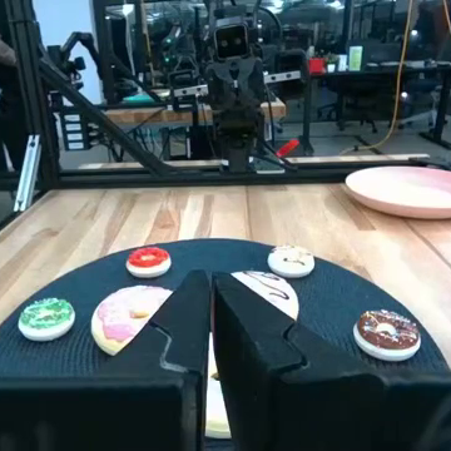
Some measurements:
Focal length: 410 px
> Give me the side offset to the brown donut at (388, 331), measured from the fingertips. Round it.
16 cm right, more or less.
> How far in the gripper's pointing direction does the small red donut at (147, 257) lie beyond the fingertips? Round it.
Around 33 cm to go.
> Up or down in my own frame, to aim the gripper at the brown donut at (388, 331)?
In the gripper's own frame, pointing straight at the brown donut at (388, 331) requires the gripper to move down.
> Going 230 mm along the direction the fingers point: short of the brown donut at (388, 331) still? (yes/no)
no
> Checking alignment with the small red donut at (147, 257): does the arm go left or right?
Left, judging by the image.
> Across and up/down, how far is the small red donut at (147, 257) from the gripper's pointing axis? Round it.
It's 4 cm left and 14 cm down in the gripper's frame.
